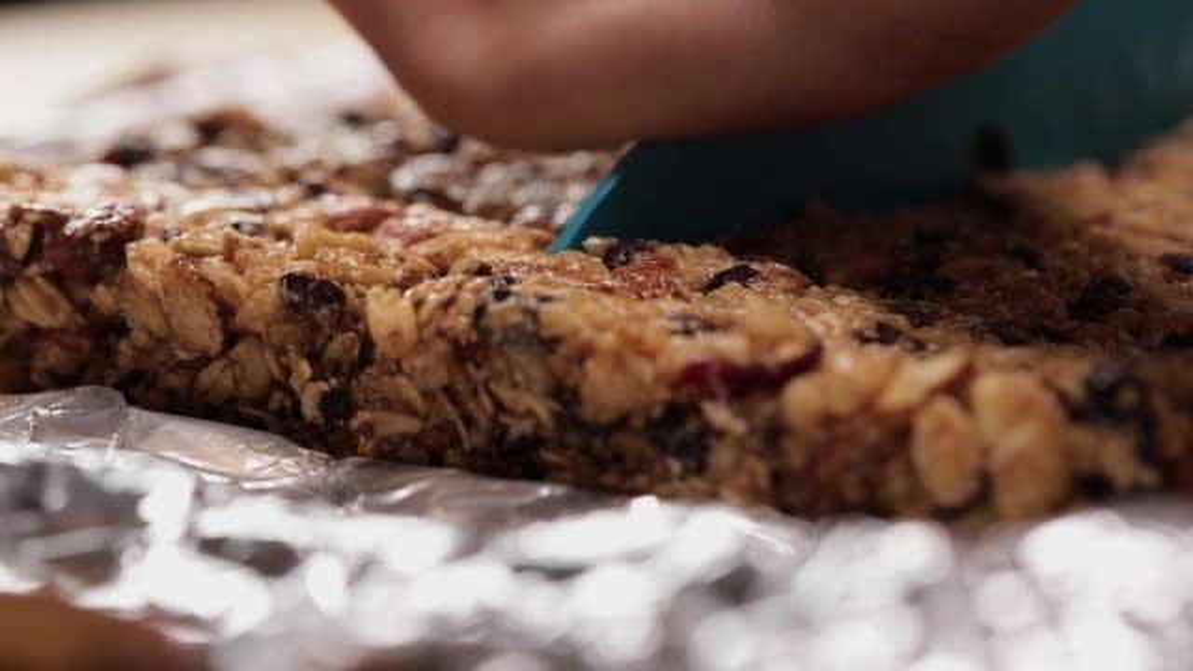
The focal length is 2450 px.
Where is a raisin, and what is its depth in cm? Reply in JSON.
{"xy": [744, 375], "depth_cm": 21.9}
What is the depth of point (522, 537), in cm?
21.8
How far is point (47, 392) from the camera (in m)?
0.260
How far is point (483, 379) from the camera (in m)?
0.232
